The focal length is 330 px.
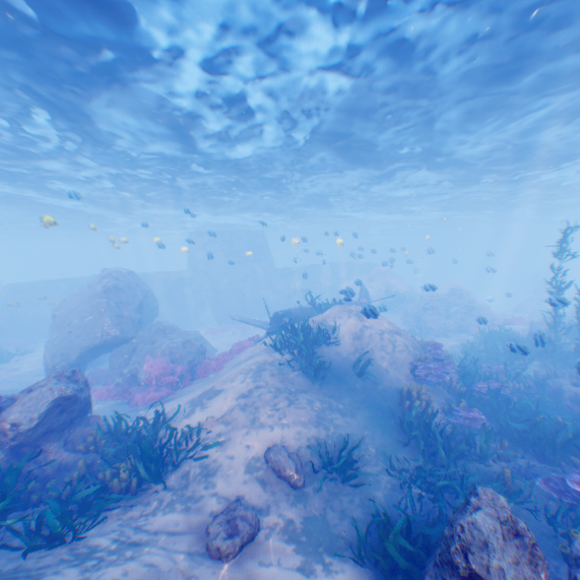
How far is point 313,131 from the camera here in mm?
16843

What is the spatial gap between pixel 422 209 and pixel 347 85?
30.2 meters

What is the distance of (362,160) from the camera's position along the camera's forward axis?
70.7 ft

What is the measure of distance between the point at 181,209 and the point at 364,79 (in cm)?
2761

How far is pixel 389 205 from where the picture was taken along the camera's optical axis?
36.5m

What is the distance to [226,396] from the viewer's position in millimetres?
10080

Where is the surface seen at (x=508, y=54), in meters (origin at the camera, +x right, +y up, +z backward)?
(7.58, 8.18, -11.10)

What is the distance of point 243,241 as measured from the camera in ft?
132

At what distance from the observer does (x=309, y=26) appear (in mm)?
9649

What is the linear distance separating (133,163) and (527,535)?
78.7 ft

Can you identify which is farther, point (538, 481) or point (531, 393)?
point (531, 393)

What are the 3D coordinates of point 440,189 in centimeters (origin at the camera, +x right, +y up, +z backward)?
(1387, 928, -2974)

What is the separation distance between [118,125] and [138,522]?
16.4m

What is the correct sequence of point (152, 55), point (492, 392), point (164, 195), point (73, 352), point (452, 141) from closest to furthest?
point (152, 55)
point (492, 392)
point (73, 352)
point (452, 141)
point (164, 195)

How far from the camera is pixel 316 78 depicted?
40.2ft

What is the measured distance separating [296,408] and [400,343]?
19.2 feet

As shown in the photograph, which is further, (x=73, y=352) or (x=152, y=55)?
(x=73, y=352)

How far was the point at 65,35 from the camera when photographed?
975cm

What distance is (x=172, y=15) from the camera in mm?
9120

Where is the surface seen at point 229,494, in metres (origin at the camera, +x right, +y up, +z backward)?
(-1.37, -4.60, -7.41)

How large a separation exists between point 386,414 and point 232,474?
513 centimetres

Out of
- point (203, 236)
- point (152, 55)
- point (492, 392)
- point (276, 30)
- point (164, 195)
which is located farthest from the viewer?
point (203, 236)

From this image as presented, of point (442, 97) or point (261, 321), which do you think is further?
point (261, 321)
